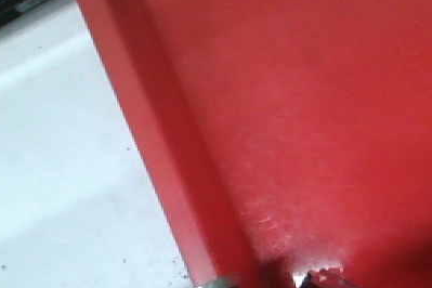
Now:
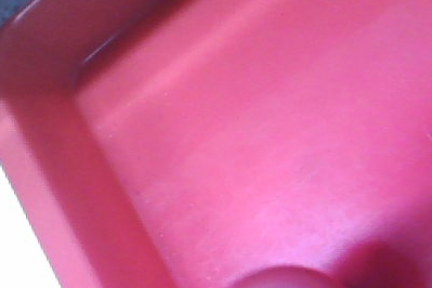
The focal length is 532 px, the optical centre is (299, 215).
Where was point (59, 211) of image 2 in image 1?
[124, 52]
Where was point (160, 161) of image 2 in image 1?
[198, 34]
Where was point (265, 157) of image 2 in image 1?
[281, 43]
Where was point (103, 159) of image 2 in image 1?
[153, 24]
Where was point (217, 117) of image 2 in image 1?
[247, 7]
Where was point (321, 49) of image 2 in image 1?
out of view
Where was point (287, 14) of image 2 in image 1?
out of view
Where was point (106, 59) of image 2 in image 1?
out of view
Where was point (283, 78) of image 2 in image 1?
out of view
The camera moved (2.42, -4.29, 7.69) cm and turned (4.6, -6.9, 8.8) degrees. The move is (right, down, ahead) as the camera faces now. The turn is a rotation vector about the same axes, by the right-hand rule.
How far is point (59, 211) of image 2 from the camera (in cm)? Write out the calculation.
Match in image 1: (124, 52)
Lens distortion: small
Without the rotation = (124, 52) rotated by (-4.6, 6.9, -8.8) degrees = (177, 124)
Shift in x = 177 - 59 = 118 px
Pixels from centre = 177 - 299 = -122 px
Depth = (focal length · move right - pixels from centre · move ahead) / shift = (532 · 2.42 - (-122) · 7.69) / 118 = (1287.44 - (-938.18)) / 118 = 2225.62 / 118 = 18.9 cm
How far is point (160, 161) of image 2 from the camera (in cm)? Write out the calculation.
Match in image 1: (198, 34)
Lens distortion: small
Without the rotation = (198, 34) rotated by (-4.6, 6.9, -8.8) degrees = (242, 95)
Shift in x = 242 - 160 = 82 px
Pixels from centre = 242 - 299 = -57 px
Depth = (focal length · move right - pixels from centre · move ahead) / shift = (532 · 2.42 - (-57) · 7.69) / 82 = (1287.44 - (-438.33)) / 82 = 1725.77 / 82 = 21.0 cm
